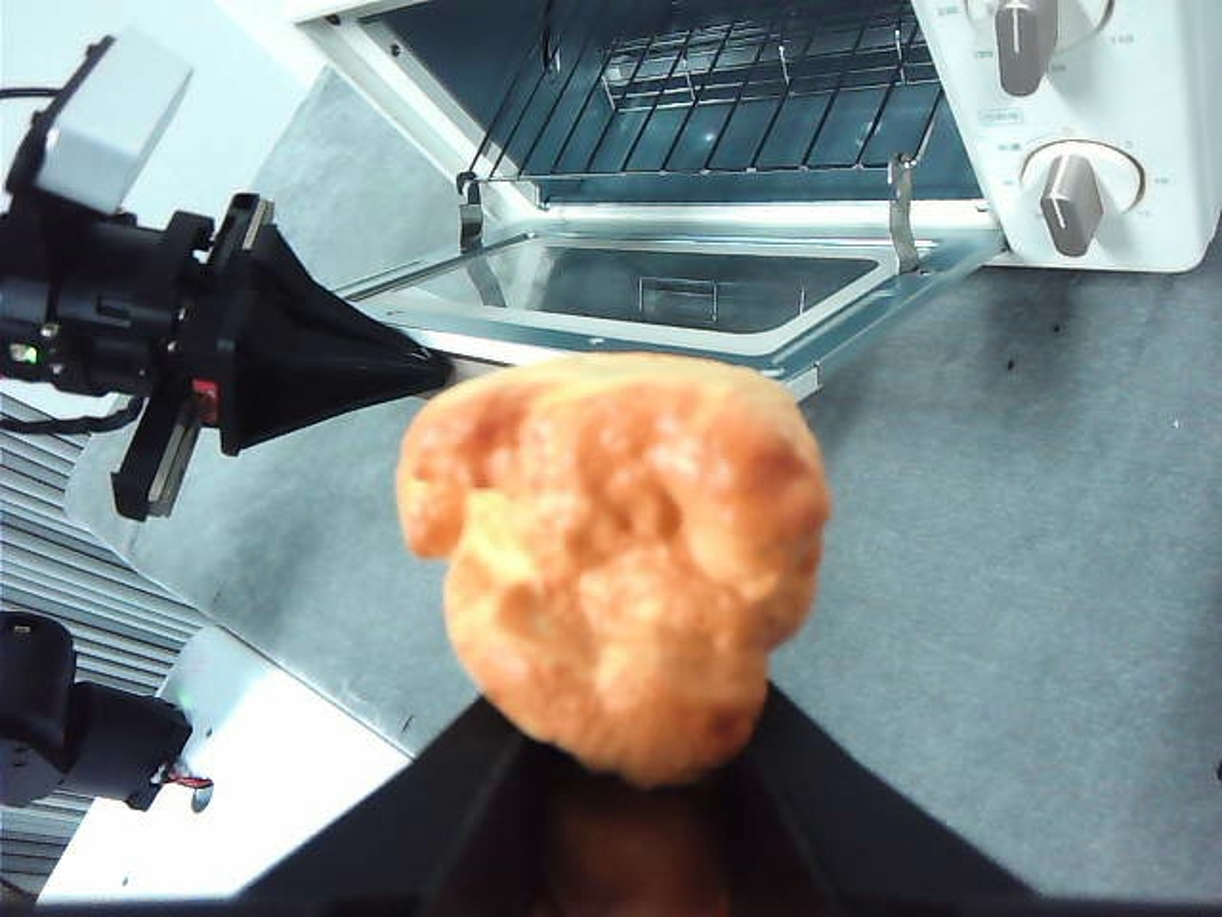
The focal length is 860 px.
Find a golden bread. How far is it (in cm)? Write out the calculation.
Position in the image: (623, 556)
Edges: (404, 527), (812, 595)
Span in the image = sqrt((812 - 404)^2 + (595 - 527)^2) = 414 px
True span ≈ 4.2 cm
Depth = focal length * true span / span in the image = 860 * 4.2 / 414 = 8.7 cm
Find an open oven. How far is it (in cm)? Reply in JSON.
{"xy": [1125, 75], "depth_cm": 23.7}
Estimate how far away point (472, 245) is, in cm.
54.8
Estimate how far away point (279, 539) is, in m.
0.580
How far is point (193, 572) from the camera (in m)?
0.620
